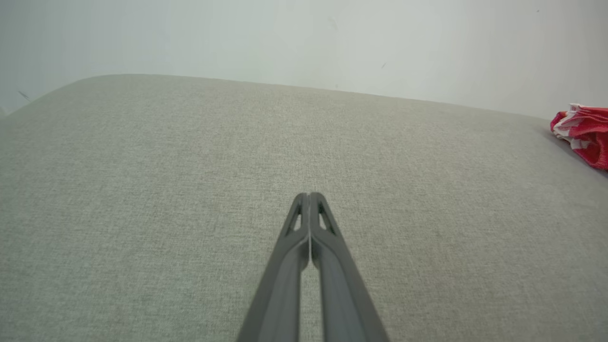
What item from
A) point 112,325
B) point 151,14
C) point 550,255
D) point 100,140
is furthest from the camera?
point 151,14

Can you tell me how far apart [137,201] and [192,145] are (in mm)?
72

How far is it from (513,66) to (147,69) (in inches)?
40.86

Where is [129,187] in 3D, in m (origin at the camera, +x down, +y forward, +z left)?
(0.018, 0.181, 0.134)

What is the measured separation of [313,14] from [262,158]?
498 mm

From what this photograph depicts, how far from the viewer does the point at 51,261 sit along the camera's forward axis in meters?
0.135

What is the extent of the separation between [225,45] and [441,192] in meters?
0.600

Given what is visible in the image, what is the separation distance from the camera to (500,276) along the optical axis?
0.515 feet

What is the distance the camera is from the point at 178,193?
180 mm

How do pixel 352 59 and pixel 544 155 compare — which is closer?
pixel 544 155

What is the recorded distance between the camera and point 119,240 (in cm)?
14.9

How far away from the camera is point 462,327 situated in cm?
13.3

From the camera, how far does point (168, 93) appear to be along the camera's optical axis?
316 mm

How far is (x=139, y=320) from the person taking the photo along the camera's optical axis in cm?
12.0

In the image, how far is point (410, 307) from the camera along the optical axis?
5.40 inches

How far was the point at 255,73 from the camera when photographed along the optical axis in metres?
0.639

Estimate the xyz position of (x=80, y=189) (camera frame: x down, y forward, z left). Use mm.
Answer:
(18, 176, 172)

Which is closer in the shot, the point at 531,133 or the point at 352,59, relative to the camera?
the point at 531,133

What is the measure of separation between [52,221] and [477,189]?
0.347 metres

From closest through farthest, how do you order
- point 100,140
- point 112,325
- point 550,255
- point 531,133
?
point 112,325
point 550,255
point 100,140
point 531,133

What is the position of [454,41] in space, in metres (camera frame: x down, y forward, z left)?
(-0.333, 0.606, -0.409)

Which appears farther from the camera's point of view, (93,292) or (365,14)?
(365,14)

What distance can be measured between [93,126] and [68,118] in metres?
0.048
